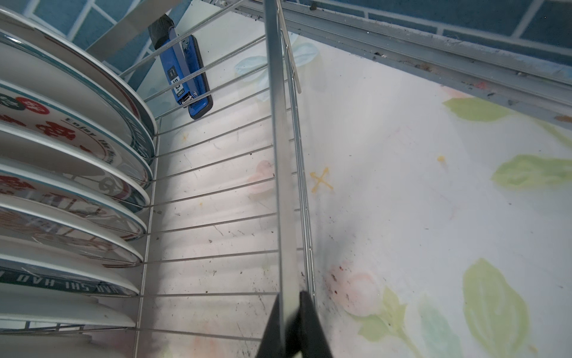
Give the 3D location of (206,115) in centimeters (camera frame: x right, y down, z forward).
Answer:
(-11.7, -9.4, 28.0)

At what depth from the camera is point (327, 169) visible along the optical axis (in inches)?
7.57

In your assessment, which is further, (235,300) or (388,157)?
(235,300)

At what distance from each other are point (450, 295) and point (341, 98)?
17.6cm

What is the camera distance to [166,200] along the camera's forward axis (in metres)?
0.273

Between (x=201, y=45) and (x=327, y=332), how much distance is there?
0.397 m

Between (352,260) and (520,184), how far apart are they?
124 mm

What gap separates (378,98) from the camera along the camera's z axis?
188 millimetres

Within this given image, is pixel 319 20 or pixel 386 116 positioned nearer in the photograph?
pixel 386 116

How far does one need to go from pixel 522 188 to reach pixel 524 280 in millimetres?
56

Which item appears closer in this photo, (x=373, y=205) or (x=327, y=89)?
(x=373, y=205)

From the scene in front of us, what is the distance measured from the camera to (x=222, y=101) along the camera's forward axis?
272mm

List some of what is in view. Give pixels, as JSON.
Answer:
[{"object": "dish rack", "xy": [278, 154]}, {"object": "plates", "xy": [71, 173]}]

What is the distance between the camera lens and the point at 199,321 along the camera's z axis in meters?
0.212

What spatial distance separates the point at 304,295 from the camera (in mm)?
88

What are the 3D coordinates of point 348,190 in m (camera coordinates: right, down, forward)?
(0.052, 0.003, 0.180)

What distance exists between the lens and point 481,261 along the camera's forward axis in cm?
13.6

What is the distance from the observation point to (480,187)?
0.144 metres
